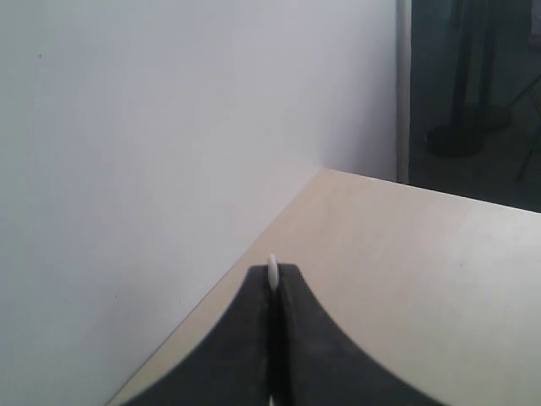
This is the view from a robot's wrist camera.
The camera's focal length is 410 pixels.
Estimate the distance between the camera and the spot at pixel (201, 19). Round it.

about 64 centimeters

The stand at (460, 85) is how far from the camera? Round it.

about 250 centimeters

Give me the depth of the spot at pixel (19, 22). Round it.

about 44 centimeters

I need to know: is the spot at pixel (516, 88) nearer the camera than the spot at pixel (396, 150) is? Return a boolean.

false

